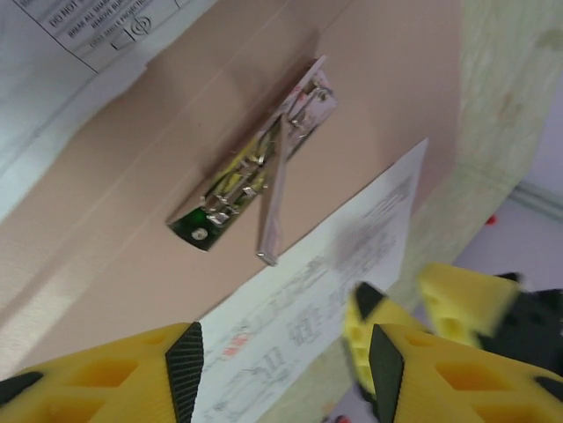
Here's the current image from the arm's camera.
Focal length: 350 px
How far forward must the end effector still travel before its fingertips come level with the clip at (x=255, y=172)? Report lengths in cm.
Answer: 8.0 cm
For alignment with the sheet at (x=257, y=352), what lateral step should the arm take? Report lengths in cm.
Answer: 2.2 cm left
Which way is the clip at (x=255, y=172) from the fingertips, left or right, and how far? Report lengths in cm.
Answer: 1.5 cm left
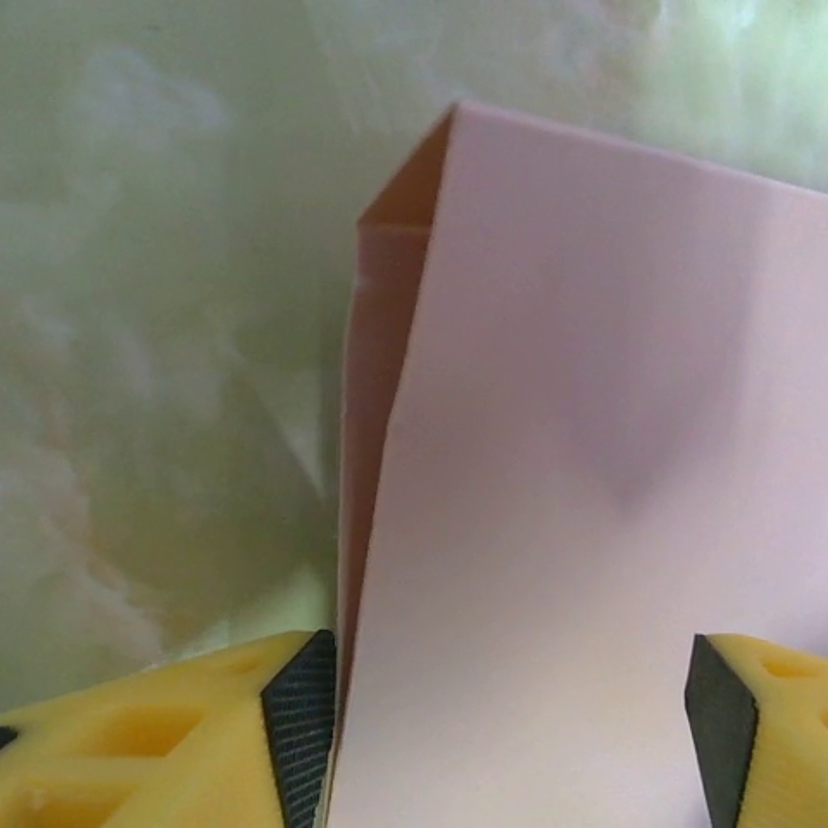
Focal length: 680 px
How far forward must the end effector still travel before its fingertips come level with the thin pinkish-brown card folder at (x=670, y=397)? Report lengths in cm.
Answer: 6.1 cm
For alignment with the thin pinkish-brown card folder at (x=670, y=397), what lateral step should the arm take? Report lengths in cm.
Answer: 3.4 cm right
